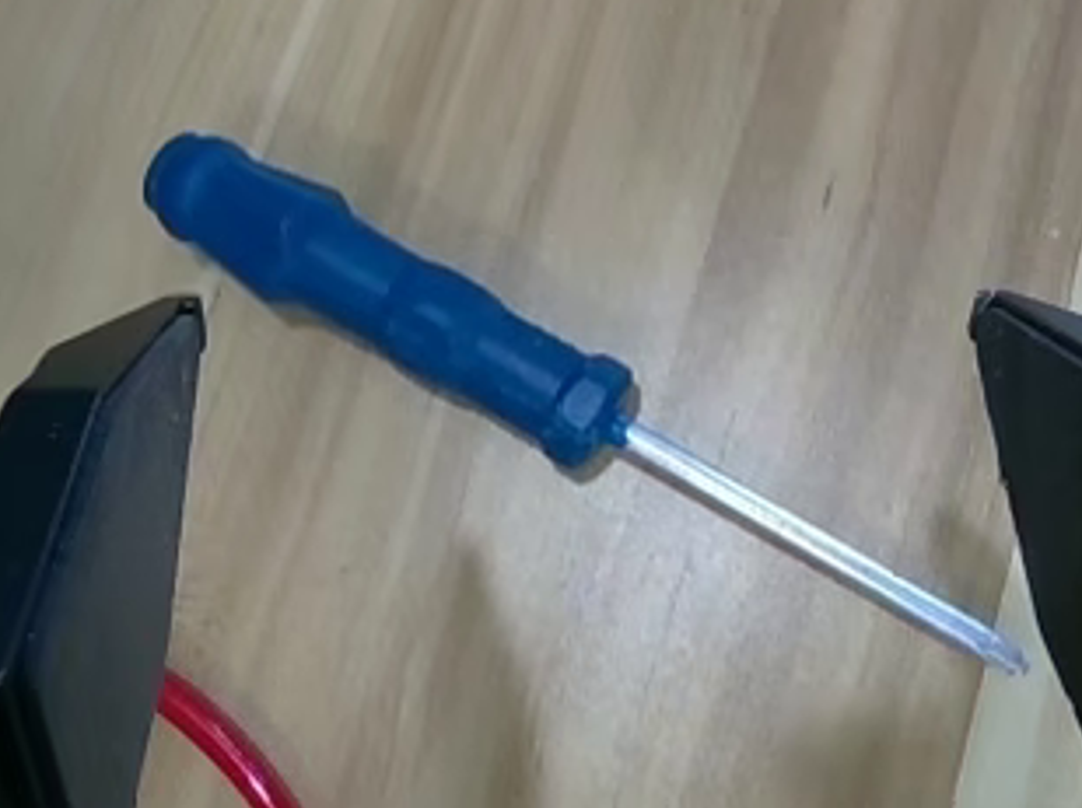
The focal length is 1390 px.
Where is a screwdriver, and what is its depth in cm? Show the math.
Pixel: (281, 229)
Edges: (155, 165), (1014, 644)
Apparent size = √((1014 − 155)² + (644 − 165)²) = 984 px
True size ≈ 15.4 cm
Depth = focal length × true size ÷ apparent size = 1390 × 15.4 ÷ 984 = 21.8 cm
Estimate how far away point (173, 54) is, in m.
0.250
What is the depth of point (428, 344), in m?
0.216
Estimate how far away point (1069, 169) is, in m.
0.228
